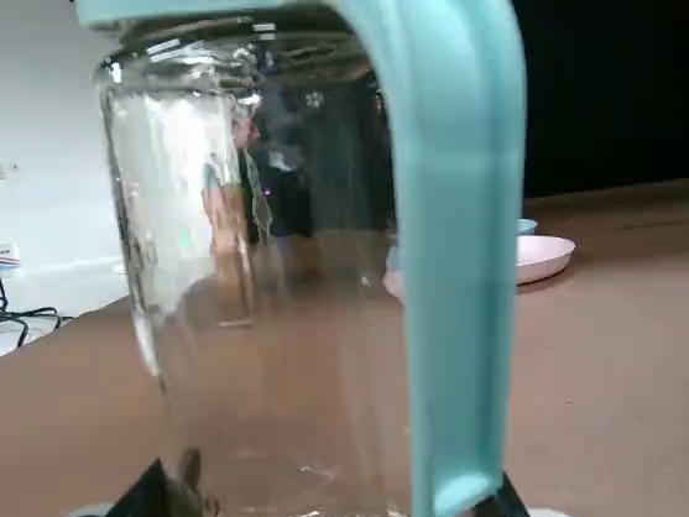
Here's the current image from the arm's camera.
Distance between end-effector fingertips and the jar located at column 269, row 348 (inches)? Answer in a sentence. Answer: The separation between the fingertips and the jar located at column 269, row 348 measures 2.5 inches.
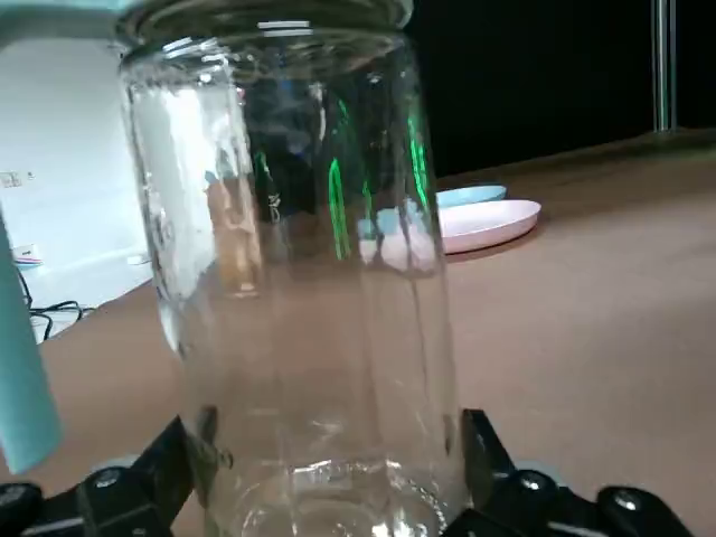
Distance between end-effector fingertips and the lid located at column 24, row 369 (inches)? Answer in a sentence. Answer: The separation between the fingertips and the lid located at column 24, row 369 measures 3.7 inches.
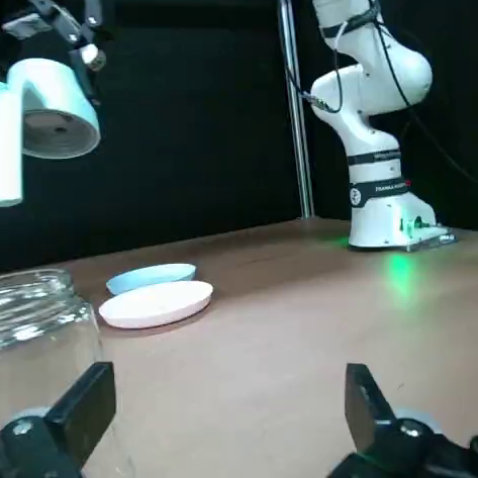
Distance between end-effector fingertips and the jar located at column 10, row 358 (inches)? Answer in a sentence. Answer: The separation between the fingertips and the jar located at column 10, row 358 measures 3.6 inches.
